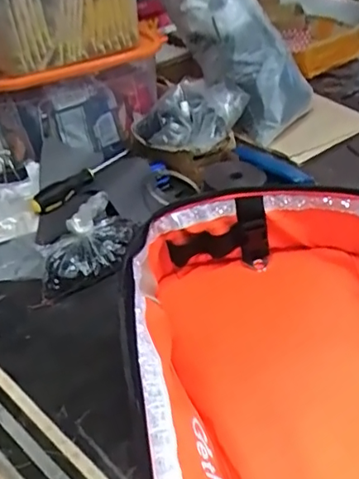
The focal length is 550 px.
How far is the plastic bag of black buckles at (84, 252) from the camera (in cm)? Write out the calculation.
Edges: (120, 216), (44, 299)
True size ≈ 15.3 cm
Size in pixels = √((120 − 44)² + (299 − 216)²) = 113 px
Distance = focal length × true size ÷ size in pixels = 550 × 15.3 ÷ 113 = 74.5 cm
